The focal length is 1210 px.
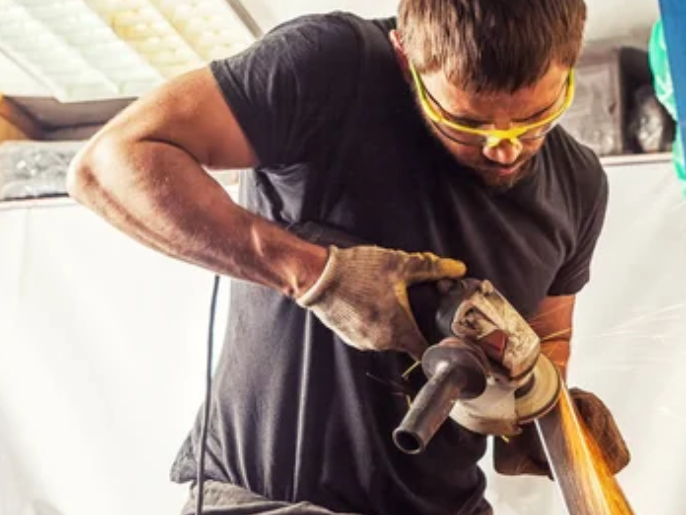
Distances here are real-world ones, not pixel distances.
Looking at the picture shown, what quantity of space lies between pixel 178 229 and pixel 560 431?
59cm

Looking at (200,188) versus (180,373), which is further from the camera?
(180,373)

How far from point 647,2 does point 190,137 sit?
2.63 m

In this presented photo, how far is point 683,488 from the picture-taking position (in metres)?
3.62

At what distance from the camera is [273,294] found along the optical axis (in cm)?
176

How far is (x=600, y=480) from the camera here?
168 centimetres

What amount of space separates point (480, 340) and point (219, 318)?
105 inches

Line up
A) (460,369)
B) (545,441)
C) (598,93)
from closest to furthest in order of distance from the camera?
1. (460,369)
2. (545,441)
3. (598,93)

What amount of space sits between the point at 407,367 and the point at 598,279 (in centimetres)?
223

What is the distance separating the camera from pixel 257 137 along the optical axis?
5.35 feet

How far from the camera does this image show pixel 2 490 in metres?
4.17

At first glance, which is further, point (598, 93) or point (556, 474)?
point (598, 93)

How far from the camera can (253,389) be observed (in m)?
1.75

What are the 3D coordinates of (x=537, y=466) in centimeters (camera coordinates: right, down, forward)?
(31, 33, 190)

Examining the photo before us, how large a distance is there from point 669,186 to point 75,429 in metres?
2.14

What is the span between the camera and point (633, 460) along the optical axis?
368 cm

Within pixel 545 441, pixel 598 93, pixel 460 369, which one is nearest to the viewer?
pixel 460 369

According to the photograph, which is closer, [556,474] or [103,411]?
[556,474]

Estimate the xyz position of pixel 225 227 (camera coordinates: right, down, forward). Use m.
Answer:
(-0.15, -0.04, 1.59)

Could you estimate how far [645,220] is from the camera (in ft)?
12.7

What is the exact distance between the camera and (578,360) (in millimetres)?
3793

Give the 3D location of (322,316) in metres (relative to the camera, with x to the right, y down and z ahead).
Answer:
(-0.03, 0.08, 1.56)

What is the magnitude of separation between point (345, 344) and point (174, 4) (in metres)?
2.18
